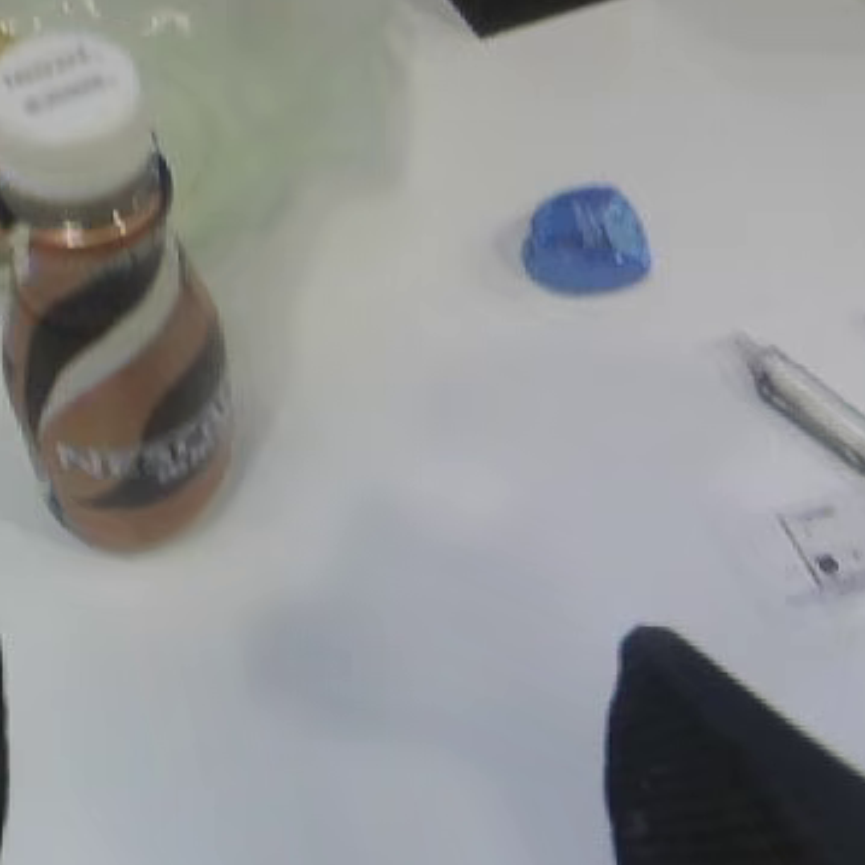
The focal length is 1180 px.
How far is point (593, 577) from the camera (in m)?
0.350
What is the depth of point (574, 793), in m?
0.317
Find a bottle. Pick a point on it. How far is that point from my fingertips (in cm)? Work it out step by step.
Where the fingertips would meet: pixel (306, 714), depth ~ 12.0 cm
Bottle: pixel (116, 345), depth ~ 26.8 cm
Forward = object depth - fingertip depth = 26.8 - 12.0 = 14.8 cm
Right of the fingertips ~ -4.0 cm
Down from the fingertips ~ -4.4 cm
Total distance = sqrt(forward**2 + right**2 + down**2) = sqrt(14.8**2 + (-4.0)**2 + (-4.4)**2) = 15.9 cm
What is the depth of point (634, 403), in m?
0.383
